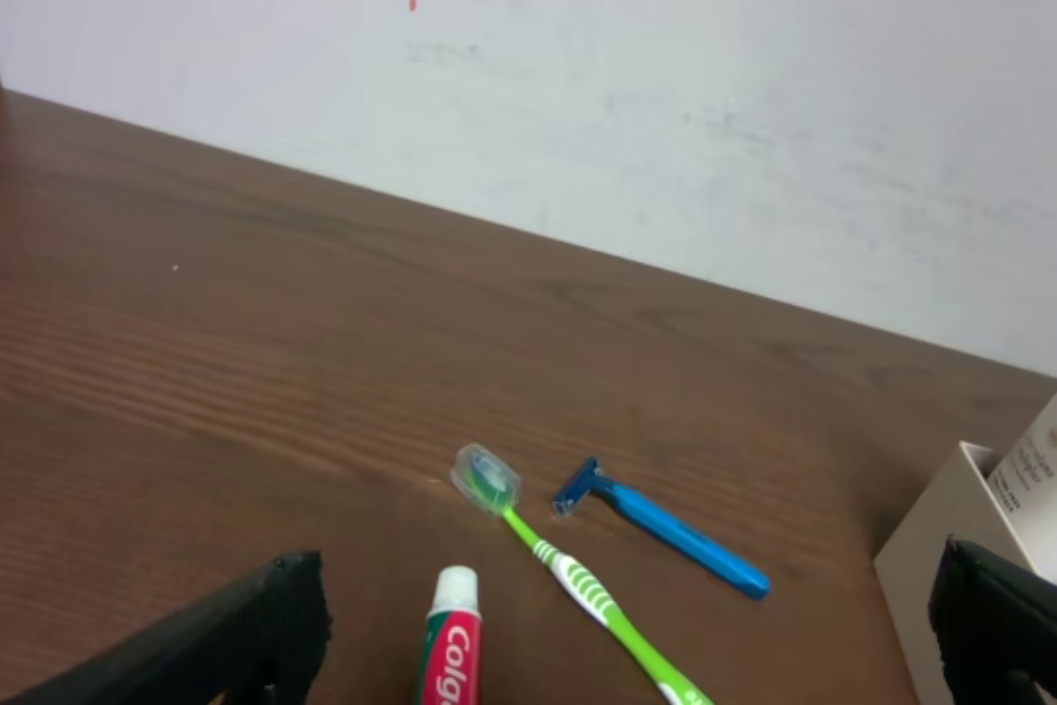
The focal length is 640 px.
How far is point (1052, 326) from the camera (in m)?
0.636
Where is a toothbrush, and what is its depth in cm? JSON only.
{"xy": [484, 478], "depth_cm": 31.5}
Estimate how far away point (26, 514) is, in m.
0.252
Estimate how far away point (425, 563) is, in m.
0.283
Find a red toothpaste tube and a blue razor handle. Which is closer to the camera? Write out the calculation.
Red toothpaste tube: pixel (453, 619), depth: about 23.9 cm
Blue razor handle: pixel (648, 517), depth: about 32.5 cm
Compare the depths: 23.9 < 32.5
Answer: red toothpaste tube
